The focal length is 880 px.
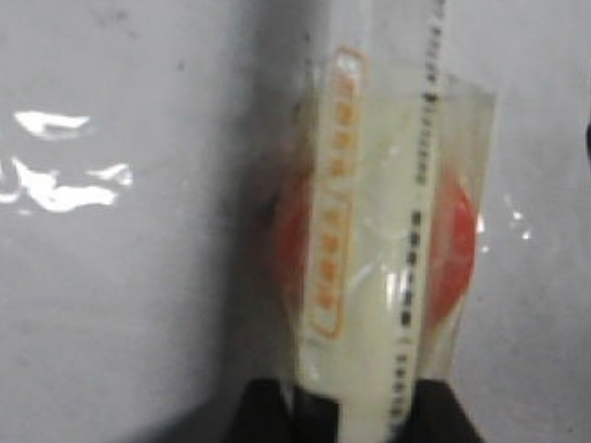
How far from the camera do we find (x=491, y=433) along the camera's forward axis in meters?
0.148

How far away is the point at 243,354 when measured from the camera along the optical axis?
0.120 meters

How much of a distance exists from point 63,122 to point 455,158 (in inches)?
2.03

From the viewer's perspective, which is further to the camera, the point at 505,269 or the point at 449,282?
the point at 505,269

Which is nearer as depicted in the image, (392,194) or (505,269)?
(392,194)

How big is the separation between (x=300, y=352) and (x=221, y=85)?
1.37 inches

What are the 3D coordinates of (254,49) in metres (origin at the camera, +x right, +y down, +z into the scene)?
(-0.005, -0.022, 0.113)

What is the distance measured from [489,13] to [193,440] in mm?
75

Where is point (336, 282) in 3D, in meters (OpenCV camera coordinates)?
(0.005, 0.007, 0.100)

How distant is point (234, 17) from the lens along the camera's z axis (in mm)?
110

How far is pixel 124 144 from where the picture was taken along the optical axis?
105 millimetres

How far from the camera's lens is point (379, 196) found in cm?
9.9

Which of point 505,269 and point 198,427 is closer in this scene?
point 198,427

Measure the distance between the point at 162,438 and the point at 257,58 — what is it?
0.164 feet

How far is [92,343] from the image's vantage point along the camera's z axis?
108 mm

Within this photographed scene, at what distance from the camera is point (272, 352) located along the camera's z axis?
0.122 meters

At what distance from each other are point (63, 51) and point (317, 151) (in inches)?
1.18

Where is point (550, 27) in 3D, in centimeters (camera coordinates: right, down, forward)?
(4.1, -3.1, 14.0)

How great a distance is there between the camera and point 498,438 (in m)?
0.149

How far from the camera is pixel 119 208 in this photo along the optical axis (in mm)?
107
